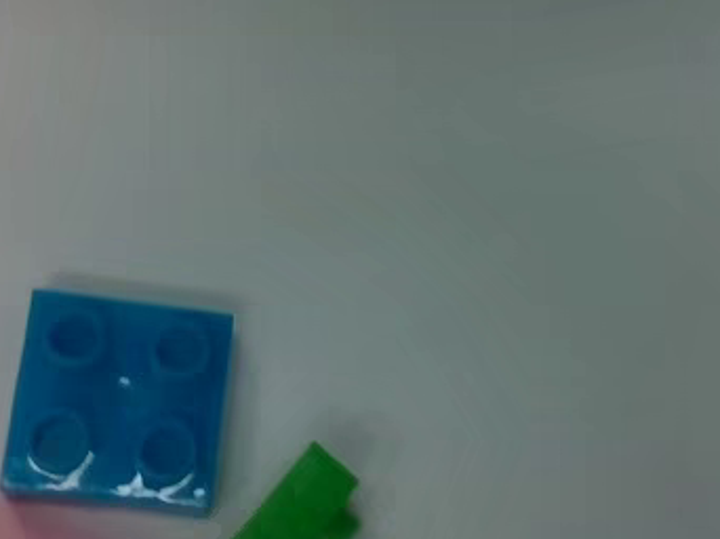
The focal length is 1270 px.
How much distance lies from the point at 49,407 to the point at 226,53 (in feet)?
0.23

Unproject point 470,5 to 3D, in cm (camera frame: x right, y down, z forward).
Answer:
(2.0, -4.9, 23.5)

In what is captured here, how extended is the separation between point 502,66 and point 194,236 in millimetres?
64

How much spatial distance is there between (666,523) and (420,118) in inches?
3.22

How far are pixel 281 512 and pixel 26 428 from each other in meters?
0.04

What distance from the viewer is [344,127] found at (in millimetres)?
225

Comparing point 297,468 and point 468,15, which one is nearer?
point 297,468

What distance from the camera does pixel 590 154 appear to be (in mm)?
229

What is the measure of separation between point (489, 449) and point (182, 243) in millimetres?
62

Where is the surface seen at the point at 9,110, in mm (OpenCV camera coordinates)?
(-59, -27, 218)

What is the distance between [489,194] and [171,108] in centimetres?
5.7

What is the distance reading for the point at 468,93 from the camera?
0.753ft

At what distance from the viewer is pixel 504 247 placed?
222 millimetres

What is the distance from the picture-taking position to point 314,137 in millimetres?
223

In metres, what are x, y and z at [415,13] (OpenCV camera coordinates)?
(0.010, -0.047, 0.233)

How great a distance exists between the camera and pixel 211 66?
8.85 inches

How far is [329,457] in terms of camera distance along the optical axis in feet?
0.64

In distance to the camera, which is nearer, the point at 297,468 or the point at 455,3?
the point at 297,468

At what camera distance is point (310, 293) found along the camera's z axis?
0.707 ft

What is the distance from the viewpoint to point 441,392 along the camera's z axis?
0.700ft

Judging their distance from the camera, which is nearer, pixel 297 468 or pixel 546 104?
pixel 297 468
